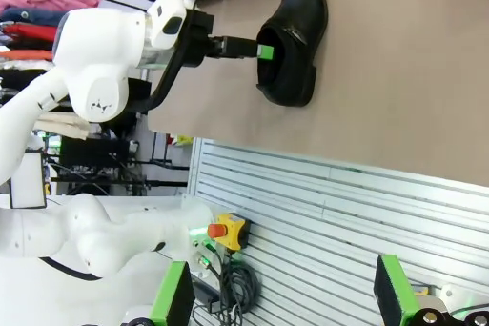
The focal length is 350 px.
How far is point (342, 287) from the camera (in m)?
0.704
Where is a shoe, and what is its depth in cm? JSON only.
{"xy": [295, 29], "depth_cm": 54.7}
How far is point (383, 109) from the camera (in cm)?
51.4
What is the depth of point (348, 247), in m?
0.701
